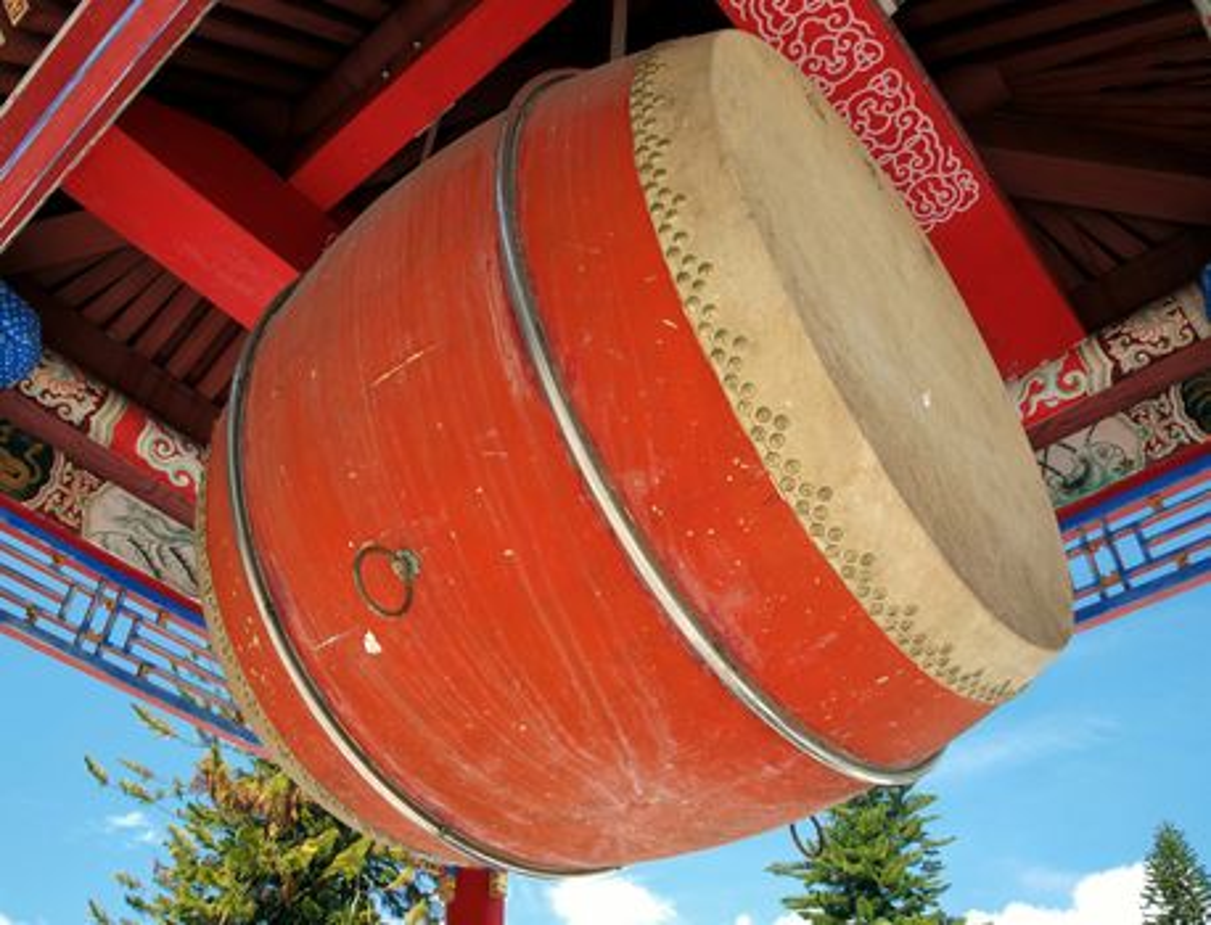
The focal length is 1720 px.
- camera to the drum edge band at (617, 503) distance pls
(in m)
- 2.61m
- Of the point at (62, 67) and the point at (527, 675), which one is farther from the camera?
- the point at (62, 67)
- How far does the large red drum at (625, 487) lie from the point of view of this shot (m)?
- 2.61m
